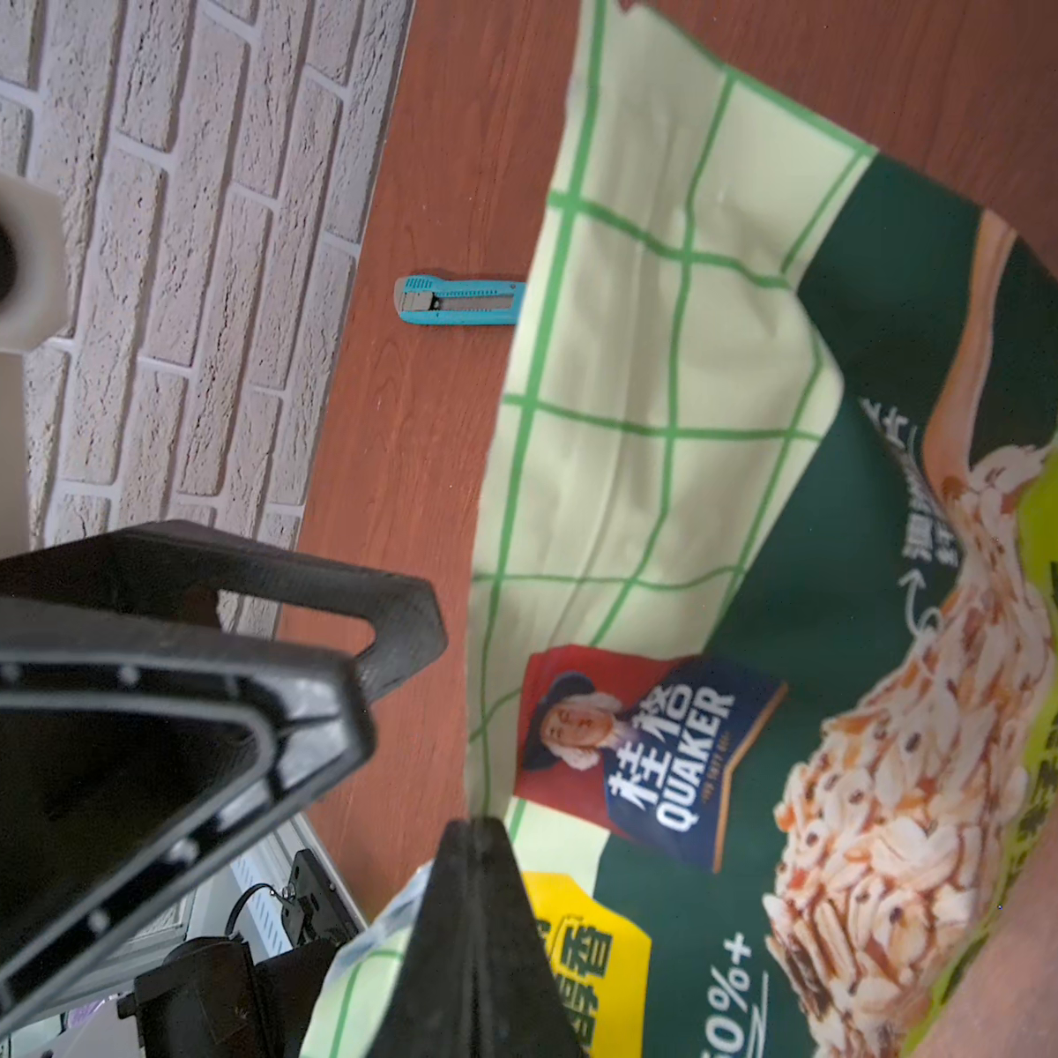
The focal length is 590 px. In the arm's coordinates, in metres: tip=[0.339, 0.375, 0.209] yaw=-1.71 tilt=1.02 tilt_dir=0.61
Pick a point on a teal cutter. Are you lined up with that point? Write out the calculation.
Teal cutter: pixel (459, 301)
Where the gripper would land if lowered vertically: (865, 748)
Error right in the image ≈ -0.219 m
Error up in the image ≈ 0.261 m
Image right, in the arm's axes = (cos(yaw), sin(yaw)) = (cos(-1.71), sin(-1.71)) = (-0.139, -0.990)
Image up, in the arm's axes = (-sin(yaw), cos(yaw)) = (0.990, -0.139)
Move = error right × image right + error up × image up = -0.219 × (-0.139, -0.990) + 0.261 × (0.990, -0.139) = (0.289, 0.181) m
New position = tip + move = (0.339, 0.375) + (0.289, 0.181) = (0.628, 0.556) m
Length of the move = √(0.289² + 0.181²) = 0.341 m
Lined up (within 0.02 m)? 0.341 ≥ 0.02, so no
